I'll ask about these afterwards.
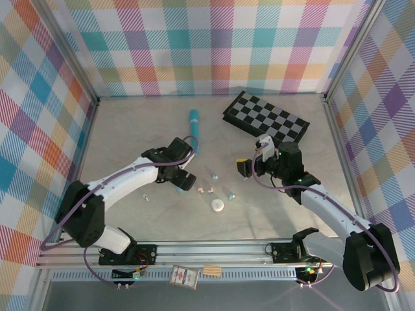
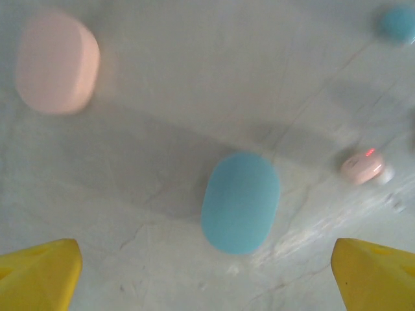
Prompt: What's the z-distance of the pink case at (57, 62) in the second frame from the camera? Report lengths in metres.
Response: about 0.145m

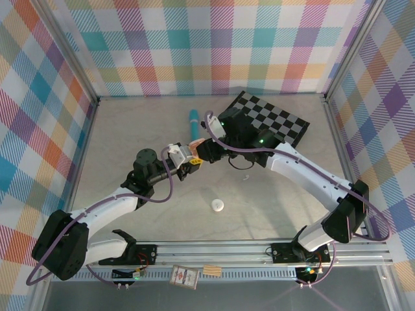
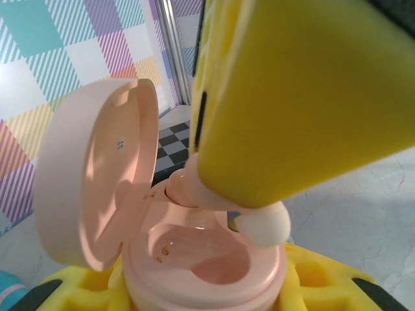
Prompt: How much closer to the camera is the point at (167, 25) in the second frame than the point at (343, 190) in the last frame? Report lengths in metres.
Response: 0.240m

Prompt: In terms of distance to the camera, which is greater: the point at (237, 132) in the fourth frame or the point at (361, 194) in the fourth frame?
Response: the point at (361, 194) in the fourth frame

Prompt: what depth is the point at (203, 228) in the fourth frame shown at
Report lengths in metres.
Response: about 0.065m

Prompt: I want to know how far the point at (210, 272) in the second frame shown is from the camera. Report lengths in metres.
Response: about 0.176m

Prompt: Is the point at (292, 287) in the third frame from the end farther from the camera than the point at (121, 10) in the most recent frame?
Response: nope

